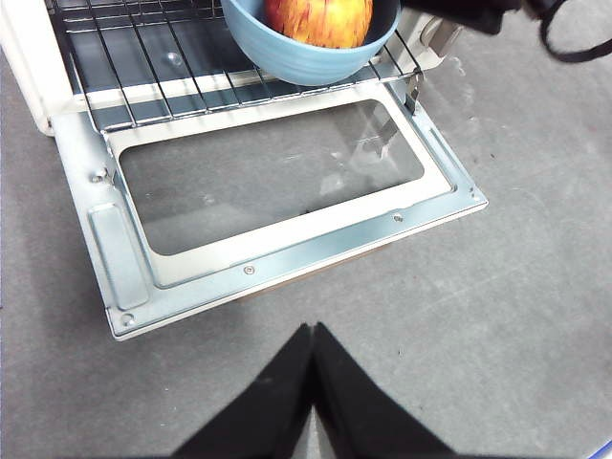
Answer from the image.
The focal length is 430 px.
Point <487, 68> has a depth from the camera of 52.0 cm.
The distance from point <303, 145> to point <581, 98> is 37.8 cm.
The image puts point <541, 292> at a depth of 38.6 cm.
